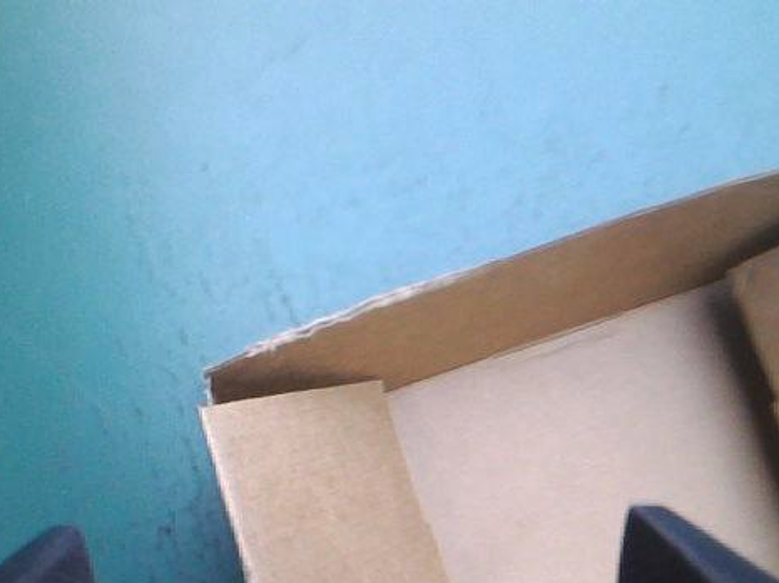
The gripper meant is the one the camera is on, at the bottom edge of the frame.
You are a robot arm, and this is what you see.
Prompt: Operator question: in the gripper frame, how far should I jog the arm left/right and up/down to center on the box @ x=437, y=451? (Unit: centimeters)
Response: right 4.1 cm, down 9.6 cm

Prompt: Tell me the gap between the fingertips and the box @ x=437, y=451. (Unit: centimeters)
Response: about 24.9 cm

